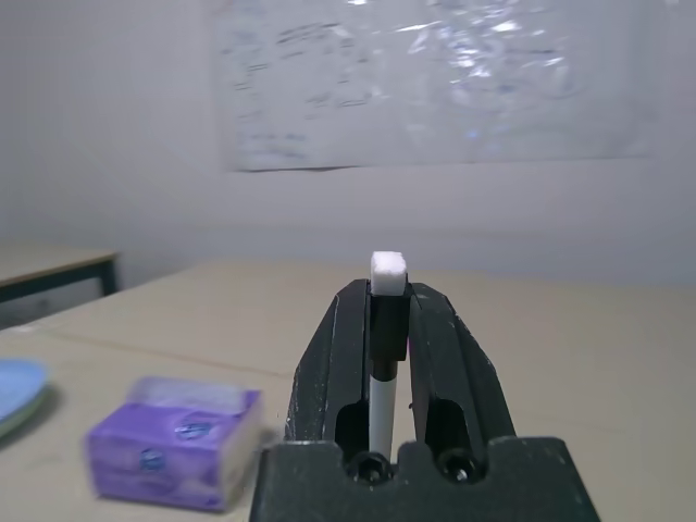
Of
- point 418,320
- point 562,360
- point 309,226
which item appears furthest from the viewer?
point 309,226

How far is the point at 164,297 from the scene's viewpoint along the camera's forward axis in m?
0.95

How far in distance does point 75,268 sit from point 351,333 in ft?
5.04

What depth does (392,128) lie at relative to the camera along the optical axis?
1293mm

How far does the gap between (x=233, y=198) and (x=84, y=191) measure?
75.9 centimetres

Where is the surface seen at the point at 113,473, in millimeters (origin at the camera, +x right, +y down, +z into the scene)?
(-191, 177, 351)

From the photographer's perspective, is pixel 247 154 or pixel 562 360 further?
pixel 247 154

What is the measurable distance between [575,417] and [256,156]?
127.3 centimetres

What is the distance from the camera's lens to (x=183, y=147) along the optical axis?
5.186 feet

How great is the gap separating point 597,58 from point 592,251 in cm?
50.1

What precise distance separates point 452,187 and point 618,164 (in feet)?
1.40

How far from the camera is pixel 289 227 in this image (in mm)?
1503

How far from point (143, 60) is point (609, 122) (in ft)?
5.03

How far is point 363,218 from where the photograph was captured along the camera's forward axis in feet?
4.58

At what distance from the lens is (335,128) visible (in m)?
1.35

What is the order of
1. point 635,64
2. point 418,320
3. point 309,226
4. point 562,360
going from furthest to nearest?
1. point 309,226
2. point 635,64
3. point 562,360
4. point 418,320

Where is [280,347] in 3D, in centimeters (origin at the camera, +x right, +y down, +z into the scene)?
(-9.9, 13.7, 66.9)

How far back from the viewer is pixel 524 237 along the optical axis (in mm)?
1238

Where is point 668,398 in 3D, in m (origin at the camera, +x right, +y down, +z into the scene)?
(0.382, 0.163, 0.500)

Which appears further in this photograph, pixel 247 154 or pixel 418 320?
pixel 247 154

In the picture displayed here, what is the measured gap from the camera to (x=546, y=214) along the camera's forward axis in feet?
3.94

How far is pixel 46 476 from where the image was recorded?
39.3 cm
